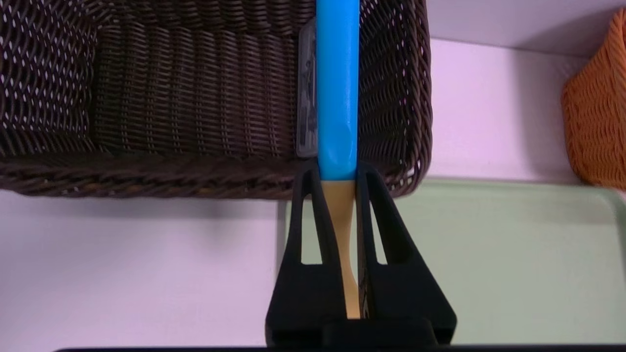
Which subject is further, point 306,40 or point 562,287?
point 562,287

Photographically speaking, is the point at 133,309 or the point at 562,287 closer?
the point at 133,309

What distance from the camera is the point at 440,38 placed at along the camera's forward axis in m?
0.361

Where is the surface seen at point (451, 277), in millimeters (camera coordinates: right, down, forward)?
(138, 98, 310)

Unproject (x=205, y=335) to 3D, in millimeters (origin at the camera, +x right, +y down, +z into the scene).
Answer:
(-91, 133, 266)

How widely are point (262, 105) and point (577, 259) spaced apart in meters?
0.371

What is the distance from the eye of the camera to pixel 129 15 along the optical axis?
286 mm

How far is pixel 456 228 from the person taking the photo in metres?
0.320

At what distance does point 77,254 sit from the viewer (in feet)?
0.856

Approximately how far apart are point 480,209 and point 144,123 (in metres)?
0.340

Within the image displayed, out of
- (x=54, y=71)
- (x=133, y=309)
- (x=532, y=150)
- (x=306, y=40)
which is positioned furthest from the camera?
(x=532, y=150)

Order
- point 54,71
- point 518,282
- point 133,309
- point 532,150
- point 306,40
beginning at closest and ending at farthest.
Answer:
point 54,71, point 133,309, point 306,40, point 518,282, point 532,150

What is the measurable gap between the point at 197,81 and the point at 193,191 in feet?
0.490

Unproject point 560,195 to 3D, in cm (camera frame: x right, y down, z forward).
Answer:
(27.6, 1.9, 34.7)

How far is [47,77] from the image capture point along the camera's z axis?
233mm

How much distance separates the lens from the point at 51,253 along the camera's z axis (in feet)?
0.846

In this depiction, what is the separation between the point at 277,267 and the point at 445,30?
30.9 centimetres

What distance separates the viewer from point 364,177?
104 millimetres

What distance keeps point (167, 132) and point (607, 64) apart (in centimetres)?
42.7

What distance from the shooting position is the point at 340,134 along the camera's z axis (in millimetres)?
102

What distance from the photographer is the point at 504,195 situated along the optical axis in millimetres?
336

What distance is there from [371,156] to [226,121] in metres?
0.138

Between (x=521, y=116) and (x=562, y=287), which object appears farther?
(x=521, y=116)
